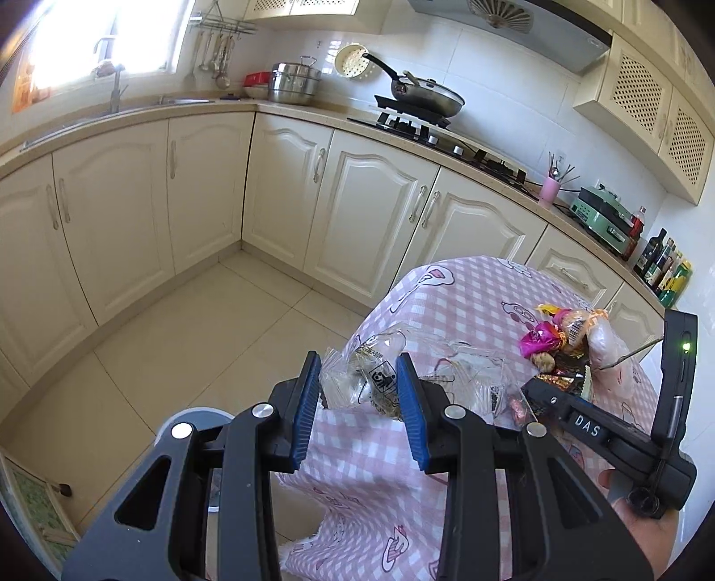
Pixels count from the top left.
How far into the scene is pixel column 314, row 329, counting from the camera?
Roughly 1159mm from the viewpoint.
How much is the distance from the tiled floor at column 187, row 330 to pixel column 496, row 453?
I'd say 1142mm.
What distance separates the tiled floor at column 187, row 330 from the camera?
The camera is 945mm from the tiled floor at column 187, row 330.
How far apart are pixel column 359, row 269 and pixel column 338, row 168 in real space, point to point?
Roughly 424mm in a straight line.
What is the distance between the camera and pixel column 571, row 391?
Pixel column 571, row 391 sits about 186mm away.
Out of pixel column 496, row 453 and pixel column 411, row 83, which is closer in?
Closer: pixel column 496, row 453
